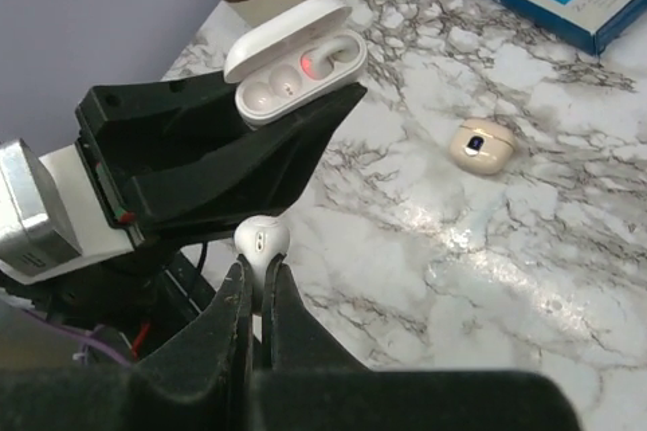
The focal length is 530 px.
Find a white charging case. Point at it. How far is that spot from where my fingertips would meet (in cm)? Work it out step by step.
Where the fingertips would meet: pixel (263, 272), depth ≈ 14.9 cm
White charging case: pixel (262, 59), depth ≈ 24.1 cm
Forward = object depth - fingertip depth = 24.1 - 14.9 = 9.2 cm
Right of the fingertips ≈ -0.4 cm
Down from the fingertips ≈ -8.5 cm
Total distance = √(forward² + right² + down²) = √(9.2² + (-0.4)² + (-8.5)²) = 12.5 cm
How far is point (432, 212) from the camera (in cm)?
48.1
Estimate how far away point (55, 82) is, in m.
0.722
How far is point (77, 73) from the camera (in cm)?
73.3
